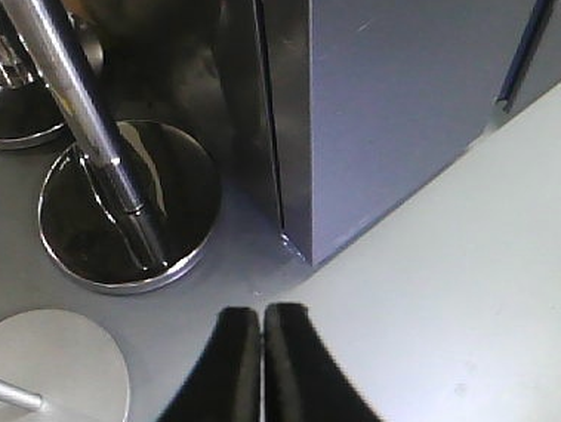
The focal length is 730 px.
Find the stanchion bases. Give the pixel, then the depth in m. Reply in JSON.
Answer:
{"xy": [126, 203], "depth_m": 1.156}

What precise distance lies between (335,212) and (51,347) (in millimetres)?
479

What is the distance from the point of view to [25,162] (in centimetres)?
128.1

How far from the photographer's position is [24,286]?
119.5 centimetres

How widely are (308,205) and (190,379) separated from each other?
841 millimetres

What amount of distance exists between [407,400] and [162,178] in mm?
512

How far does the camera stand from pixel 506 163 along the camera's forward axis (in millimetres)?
1231

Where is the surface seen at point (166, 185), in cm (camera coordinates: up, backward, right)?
(4.1, -119.9, -18.7)

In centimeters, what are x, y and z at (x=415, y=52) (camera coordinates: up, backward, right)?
(17.1, -78.6, 14.6)

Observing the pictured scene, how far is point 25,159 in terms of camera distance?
1284 mm

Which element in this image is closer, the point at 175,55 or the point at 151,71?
the point at 175,55

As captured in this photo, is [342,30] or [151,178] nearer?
[342,30]

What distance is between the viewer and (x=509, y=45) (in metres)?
0.976

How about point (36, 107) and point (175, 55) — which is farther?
point (36, 107)

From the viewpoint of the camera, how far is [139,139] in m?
1.236

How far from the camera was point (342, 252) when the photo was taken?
1.189m

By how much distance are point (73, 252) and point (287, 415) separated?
3.675ft

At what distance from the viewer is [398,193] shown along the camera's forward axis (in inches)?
44.61
